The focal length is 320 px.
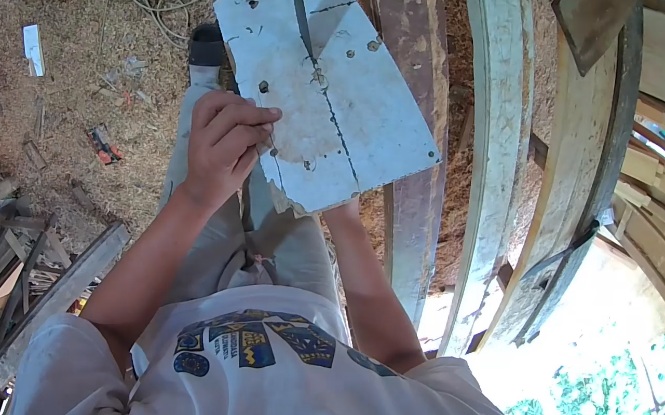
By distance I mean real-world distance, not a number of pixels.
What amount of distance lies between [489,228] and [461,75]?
49.1cm

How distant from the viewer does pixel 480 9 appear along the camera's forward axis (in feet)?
1.438

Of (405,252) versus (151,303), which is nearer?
(151,303)

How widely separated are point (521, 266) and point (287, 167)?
3.139 feet

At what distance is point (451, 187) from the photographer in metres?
1.159

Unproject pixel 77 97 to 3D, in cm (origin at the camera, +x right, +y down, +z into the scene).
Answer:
(-98.7, -42.1, 89.6)

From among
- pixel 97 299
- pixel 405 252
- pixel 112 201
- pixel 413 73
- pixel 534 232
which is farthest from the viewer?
pixel 112 201

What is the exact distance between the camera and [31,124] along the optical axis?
89.0 cm

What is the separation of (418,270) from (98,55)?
1.265 meters

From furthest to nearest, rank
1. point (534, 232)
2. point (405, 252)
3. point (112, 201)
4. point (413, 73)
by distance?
point (112, 201) → point (534, 232) → point (405, 252) → point (413, 73)

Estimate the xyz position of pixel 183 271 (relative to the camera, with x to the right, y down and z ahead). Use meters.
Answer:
(-0.230, 0.105, 0.455)

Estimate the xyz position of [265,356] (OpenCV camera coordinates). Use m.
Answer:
(-0.053, 0.129, 0.248)

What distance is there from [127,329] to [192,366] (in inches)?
6.33

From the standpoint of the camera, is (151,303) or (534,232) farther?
(534,232)

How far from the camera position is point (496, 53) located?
487 millimetres

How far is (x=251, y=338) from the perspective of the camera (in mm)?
276

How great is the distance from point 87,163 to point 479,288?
1.625 metres

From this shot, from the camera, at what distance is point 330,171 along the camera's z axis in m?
0.325

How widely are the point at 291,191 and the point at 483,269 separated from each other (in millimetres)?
775

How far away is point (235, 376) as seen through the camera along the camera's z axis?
221 millimetres

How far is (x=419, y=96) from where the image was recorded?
50.2cm

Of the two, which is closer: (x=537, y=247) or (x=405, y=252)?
(x=405, y=252)

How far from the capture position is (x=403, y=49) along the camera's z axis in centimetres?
44.8
